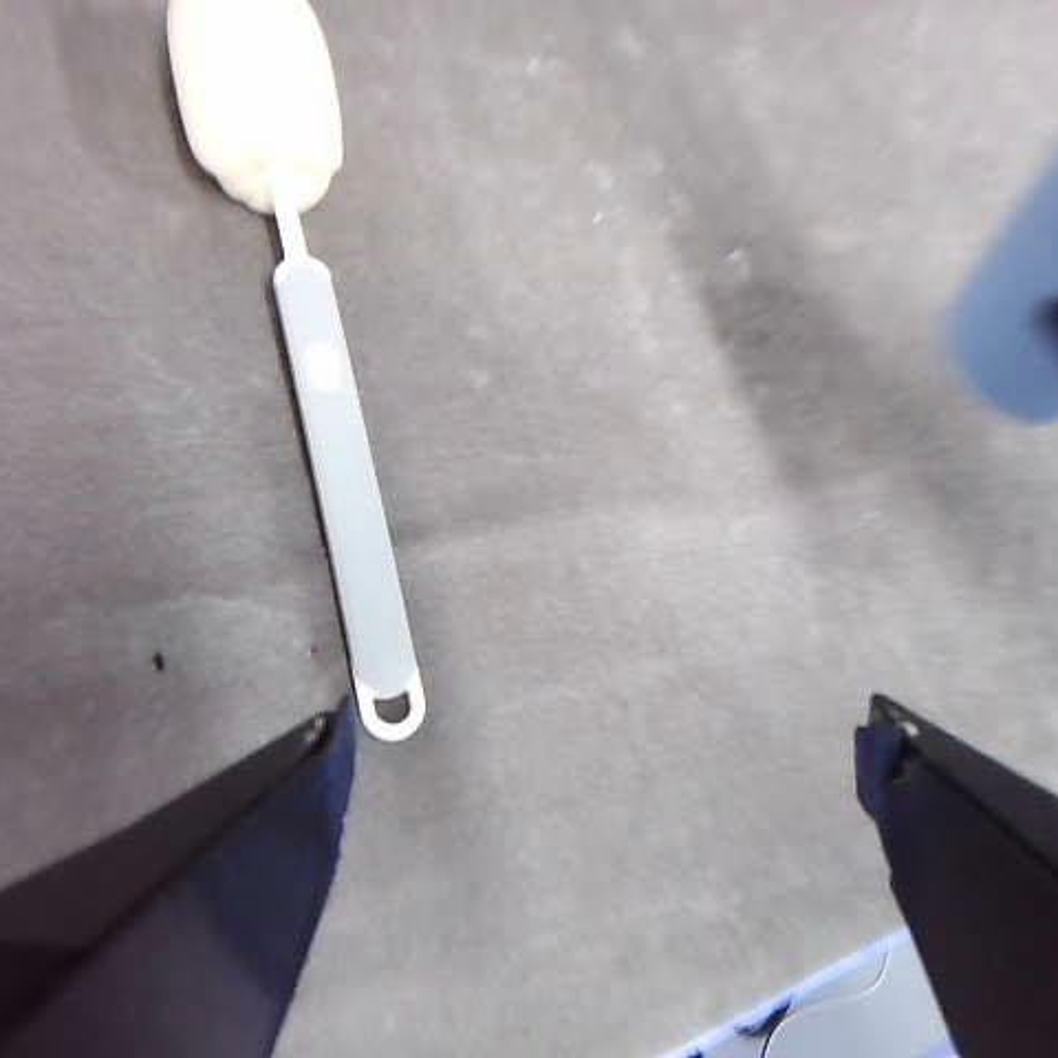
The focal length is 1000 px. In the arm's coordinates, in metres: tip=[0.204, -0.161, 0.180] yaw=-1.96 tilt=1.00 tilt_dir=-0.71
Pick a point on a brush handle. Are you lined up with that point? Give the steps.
Brush handle: pixel (325, 386)
Spot straight below the gripper: (318, 956)
Error right in the image ≈ -0.029 m
Error up in the image ≈ 0.168 m
Image right, in the arm's axes = (cos(yaw), sin(yaw)) = (cos(-1.96), sin(-1.96)) = (-0.379, -0.925)
Image up, in the arm's axes = (-sin(yaw), cos(yaw)) = (0.925, -0.379)
Move = error right × image right + error up × image up = -0.029 × (-0.379, -0.925) + 0.168 × (0.925, -0.379) = (0.166, -0.037) m
Goal = tip + move = (0.204, -0.161) + (0.166, -0.037) = (0.370, -0.198) m
Length of the move = √(0.166² + (-0.037)²) = 0.170 m
Lined up (within 0.02 m)? 0.170 ≥ 0.02, so no
